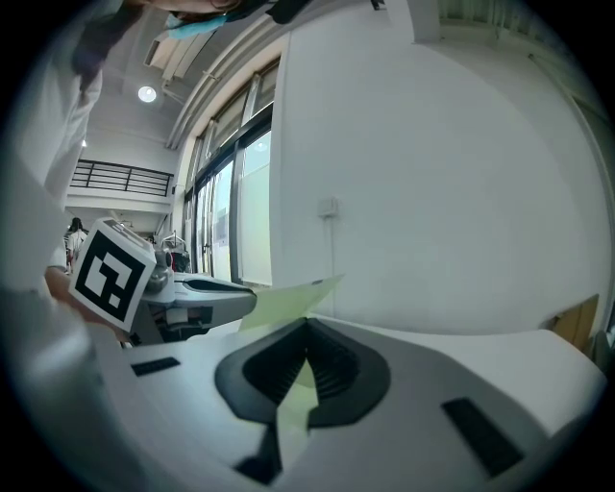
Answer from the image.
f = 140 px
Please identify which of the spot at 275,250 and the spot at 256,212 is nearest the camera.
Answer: The spot at 275,250.
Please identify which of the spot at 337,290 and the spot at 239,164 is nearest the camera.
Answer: The spot at 337,290.
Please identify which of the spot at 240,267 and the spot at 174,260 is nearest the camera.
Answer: The spot at 240,267.
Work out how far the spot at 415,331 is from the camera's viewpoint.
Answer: I'd say 0.45 m.
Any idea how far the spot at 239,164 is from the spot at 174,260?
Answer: 1.93 m
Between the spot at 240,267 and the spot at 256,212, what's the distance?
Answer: I'd say 0.65 m.
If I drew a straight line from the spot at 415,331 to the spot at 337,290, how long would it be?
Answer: 0.37 m
